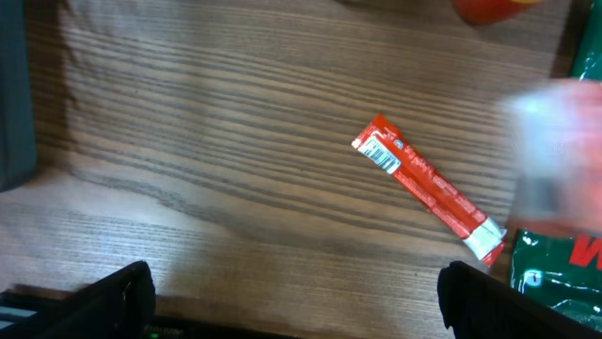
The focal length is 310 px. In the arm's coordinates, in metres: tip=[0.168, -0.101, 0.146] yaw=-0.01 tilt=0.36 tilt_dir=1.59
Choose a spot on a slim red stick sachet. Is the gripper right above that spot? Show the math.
Slim red stick sachet: at (379, 142)
Going straight down, the gripper lands at: (302, 191)
Error right in the picture ≈ 0.062 m
Error up in the picture ≈ 0.041 m
Picture right, in the arm's axes = (cos(yaw), sin(yaw)) = (cos(-0.01), sin(-0.01)) = (1.000, -0.010)
Picture up, in the arm's axes = (-sin(yaw), cos(yaw)) = (0.010, 1.000)
Move = error right × picture right + error up × picture up = 0.062 × (1.000, -0.010) + 0.041 × (0.010, 1.000) = (0.062, 0.040) m
Goal = tip + move = (0.168, -0.101) + (0.062, 0.040) = (0.230, -0.061) m
Length of the move = √(0.062² + 0.040²) = 0.074 m
Lined up (within 0.02 m)? 0.074 ≥ 0.02, so no
